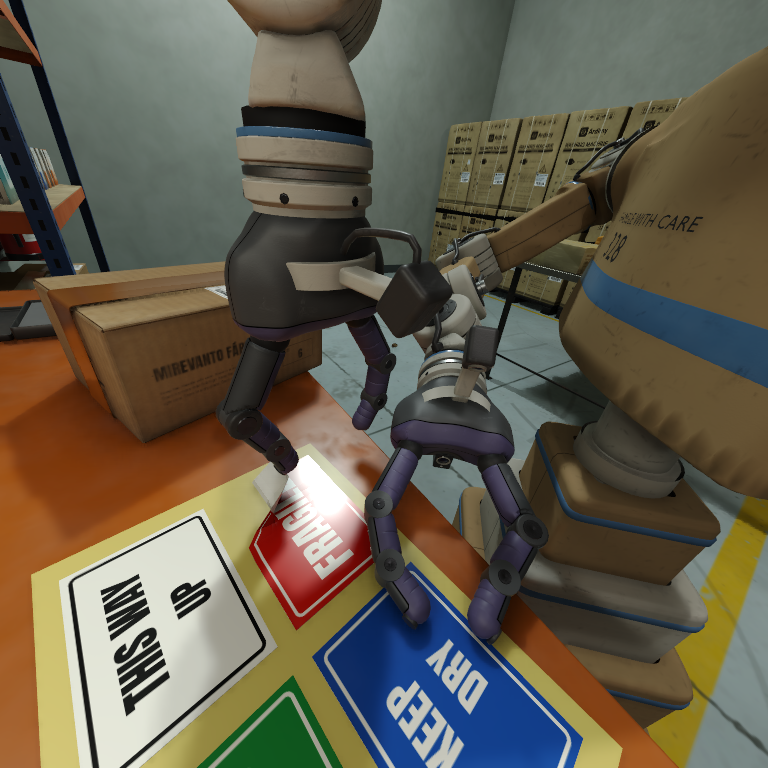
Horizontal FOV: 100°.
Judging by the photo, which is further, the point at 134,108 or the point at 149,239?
the point at 149,239

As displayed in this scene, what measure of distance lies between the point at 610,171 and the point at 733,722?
4.379 ft

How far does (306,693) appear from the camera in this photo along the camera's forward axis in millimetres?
140

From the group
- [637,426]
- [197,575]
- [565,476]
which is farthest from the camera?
[565,476]

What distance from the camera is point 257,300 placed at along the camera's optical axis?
14.5cm

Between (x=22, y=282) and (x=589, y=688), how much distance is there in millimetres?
1631

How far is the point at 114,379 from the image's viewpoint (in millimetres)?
230

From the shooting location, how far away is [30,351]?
1.175ft

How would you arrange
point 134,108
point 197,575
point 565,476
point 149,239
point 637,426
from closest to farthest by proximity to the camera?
point 197,575
point 637,426
point 565,476
point 134,108
point 149,239

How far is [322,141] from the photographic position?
0.398ft

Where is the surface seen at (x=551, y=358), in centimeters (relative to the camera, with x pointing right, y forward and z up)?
(142.9, 271.5, 21.7)

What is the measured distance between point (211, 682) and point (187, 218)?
412.3 cm

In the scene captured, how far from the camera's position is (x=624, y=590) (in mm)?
436

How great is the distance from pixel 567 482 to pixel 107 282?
0.56m

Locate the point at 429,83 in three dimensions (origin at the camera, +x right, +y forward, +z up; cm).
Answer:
(57.6, 403.2, 380.6)

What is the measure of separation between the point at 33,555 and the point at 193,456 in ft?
0.31

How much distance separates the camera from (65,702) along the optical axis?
0.13m

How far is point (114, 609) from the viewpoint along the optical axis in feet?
0.52

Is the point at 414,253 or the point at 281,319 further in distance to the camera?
the point at 281,319

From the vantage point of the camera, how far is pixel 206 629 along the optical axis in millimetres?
155

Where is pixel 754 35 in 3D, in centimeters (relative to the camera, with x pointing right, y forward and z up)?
(320.4, 275.3, 301.4)

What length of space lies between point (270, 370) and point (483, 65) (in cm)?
616.5
